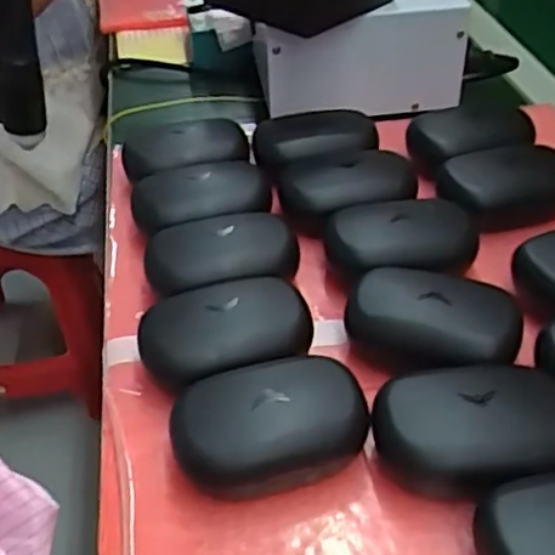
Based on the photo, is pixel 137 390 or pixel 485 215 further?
pixel 485 215

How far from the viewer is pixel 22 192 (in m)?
0.932

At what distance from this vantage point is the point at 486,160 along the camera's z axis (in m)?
0.458

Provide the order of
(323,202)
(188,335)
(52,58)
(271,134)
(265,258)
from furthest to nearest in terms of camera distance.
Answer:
1. (52,58)
2. (271,134)
3. (323,202)
4. (265,258)
5. (188,335)

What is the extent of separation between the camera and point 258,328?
0.359 meters

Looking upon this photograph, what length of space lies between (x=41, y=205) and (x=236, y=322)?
695 millimetres

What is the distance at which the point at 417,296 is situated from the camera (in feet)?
1.176

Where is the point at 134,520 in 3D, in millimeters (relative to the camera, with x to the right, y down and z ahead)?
(-63, 106, 315)

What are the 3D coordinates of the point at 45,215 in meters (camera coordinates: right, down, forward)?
(-0.320, -0.085, 0.996)

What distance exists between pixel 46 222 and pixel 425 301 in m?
0.768

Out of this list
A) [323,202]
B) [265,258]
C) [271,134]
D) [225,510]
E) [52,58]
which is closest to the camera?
[225,510]

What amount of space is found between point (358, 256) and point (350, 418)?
0.118m

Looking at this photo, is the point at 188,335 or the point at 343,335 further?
the point at 343,335

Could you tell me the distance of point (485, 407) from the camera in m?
0.308

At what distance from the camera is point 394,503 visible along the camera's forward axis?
0.313 m

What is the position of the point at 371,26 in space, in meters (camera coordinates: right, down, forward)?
(0.068, -0.183, 0.527)

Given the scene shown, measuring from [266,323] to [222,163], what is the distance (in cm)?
15.1

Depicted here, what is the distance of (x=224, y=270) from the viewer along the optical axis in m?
0.395

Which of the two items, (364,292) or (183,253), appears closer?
(364,292)

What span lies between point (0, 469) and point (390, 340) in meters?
0.196

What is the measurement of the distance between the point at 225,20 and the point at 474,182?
1.007 ft

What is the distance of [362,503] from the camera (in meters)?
0.312

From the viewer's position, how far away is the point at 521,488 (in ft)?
0.921
